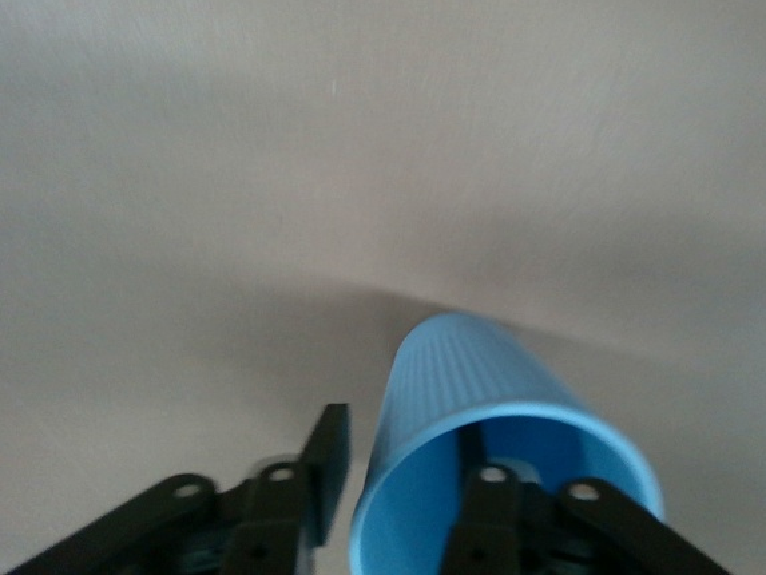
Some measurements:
The blue cup @ column 461, row 371 appears at a camera distance of 15.5 cm.
Aiming the tool tip at the blue cup @ column 461, row 371 without moving forward requires 1.9 cm to the right and 3.0 cm up.
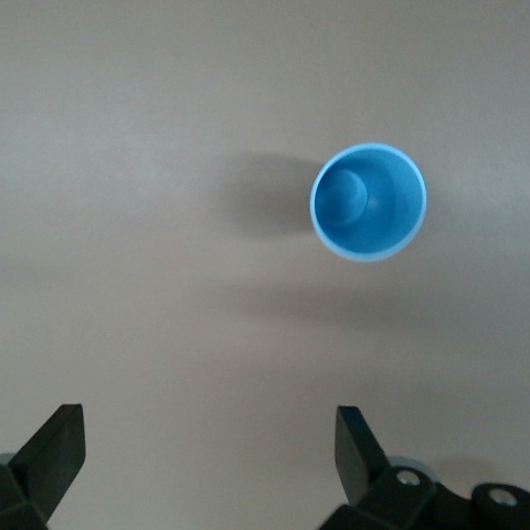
The blue cup @ column 369, row 192 appears at a camera distance of 39.6 cm.
Aiming the tool tip at the blue cup @ column 369, row 192 without moving forward requires 13.3 cm to the right and 11.3 cm up.
